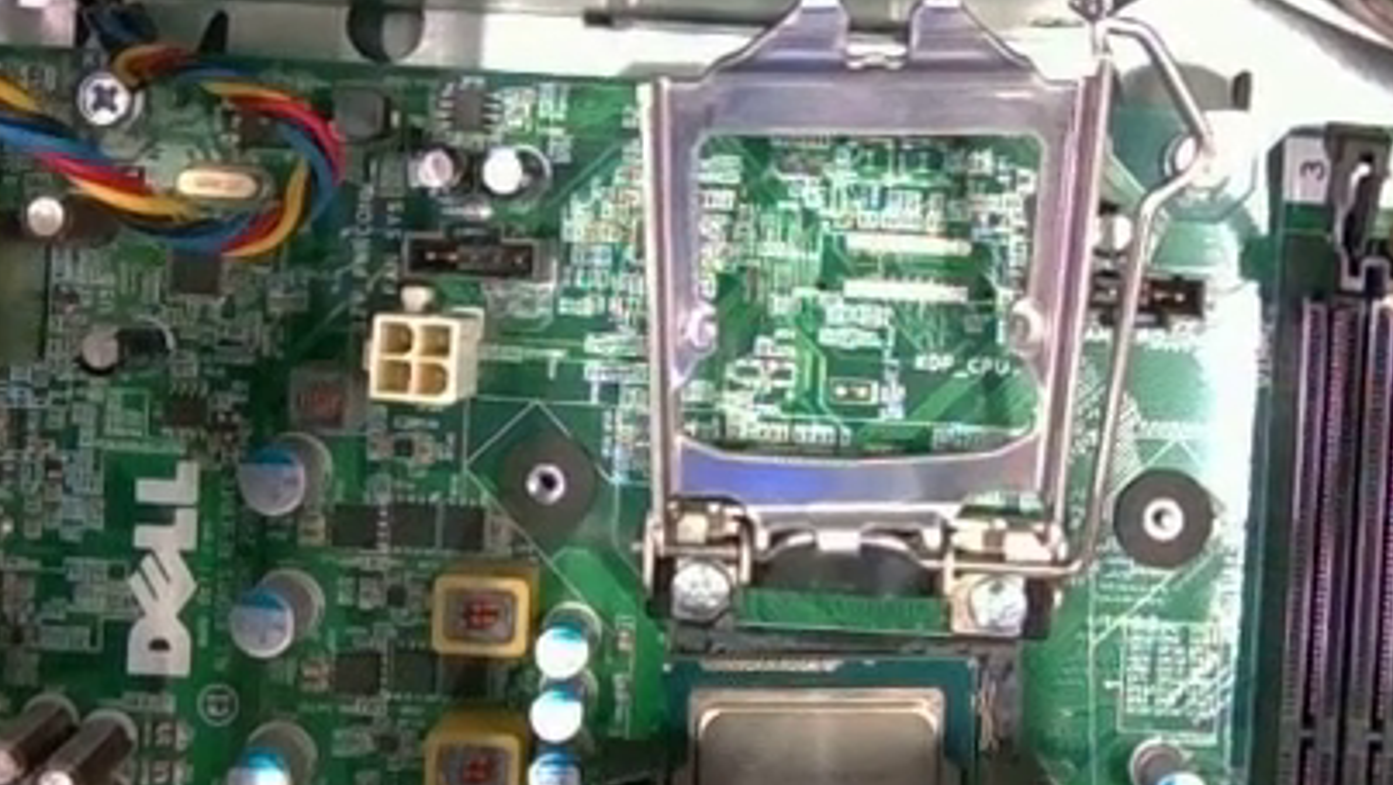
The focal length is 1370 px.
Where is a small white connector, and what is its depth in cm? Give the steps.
Pixel: (419, 347)
Edge pixels: (368, 359), (478, 359)
Size in the image = 478 − 368 = 110 px
Real size ≈ 1.2 cm
Distance from the camera = focal length × real size / size in the image = 1370 × 1.2 / 110 = 14.9 cm
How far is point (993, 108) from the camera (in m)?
0.14
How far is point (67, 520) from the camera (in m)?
0.17
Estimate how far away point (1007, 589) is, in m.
0.16
